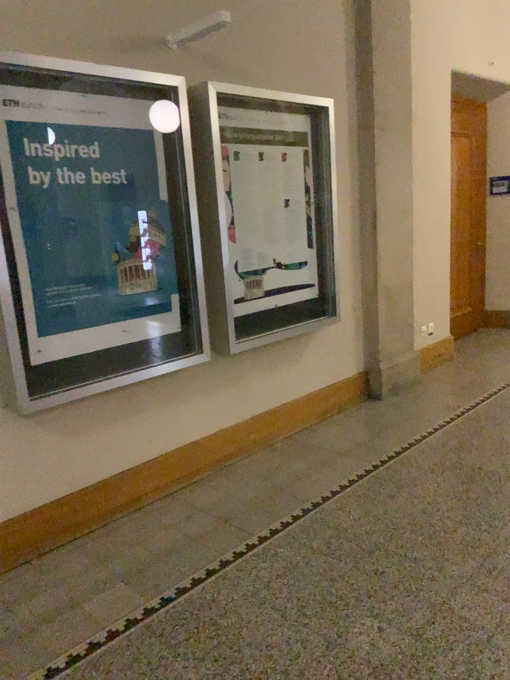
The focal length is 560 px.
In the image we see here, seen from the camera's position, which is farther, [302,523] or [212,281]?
[212,281]

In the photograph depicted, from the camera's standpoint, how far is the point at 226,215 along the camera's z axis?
10.7 ft

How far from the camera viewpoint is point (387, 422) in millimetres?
3967

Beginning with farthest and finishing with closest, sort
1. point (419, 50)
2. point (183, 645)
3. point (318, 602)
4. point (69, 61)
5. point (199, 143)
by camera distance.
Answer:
1. point (419, 50)
2. point (199, 143)
3. point (69, 61)
4. point (318, 602)
5. point (183, 645)

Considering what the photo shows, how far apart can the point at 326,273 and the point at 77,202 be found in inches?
75.4

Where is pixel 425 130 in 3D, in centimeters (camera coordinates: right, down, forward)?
(149, -177, 491)

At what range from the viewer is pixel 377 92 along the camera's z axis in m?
4.21

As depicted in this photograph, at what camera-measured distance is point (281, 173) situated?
11.7 feet

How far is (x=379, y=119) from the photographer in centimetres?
424

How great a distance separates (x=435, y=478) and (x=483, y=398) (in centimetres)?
141

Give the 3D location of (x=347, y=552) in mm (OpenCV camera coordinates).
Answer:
(414, 968, 2473)

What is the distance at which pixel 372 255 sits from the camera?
4.32 meters

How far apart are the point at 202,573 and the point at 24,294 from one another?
1.42 meters

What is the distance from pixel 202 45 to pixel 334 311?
193cm

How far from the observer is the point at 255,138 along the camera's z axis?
3.38 metres

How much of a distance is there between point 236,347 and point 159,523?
42.4 inches

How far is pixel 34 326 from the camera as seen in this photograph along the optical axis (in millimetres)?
2469

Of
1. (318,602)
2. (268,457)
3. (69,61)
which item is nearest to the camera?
(318,602)

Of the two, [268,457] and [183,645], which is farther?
[268,457]

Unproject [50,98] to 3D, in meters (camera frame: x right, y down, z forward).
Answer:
(-0.90, -1.03, 2.47)

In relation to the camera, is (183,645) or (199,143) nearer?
(183,645)

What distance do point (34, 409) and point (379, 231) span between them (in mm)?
2873

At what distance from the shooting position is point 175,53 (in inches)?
117
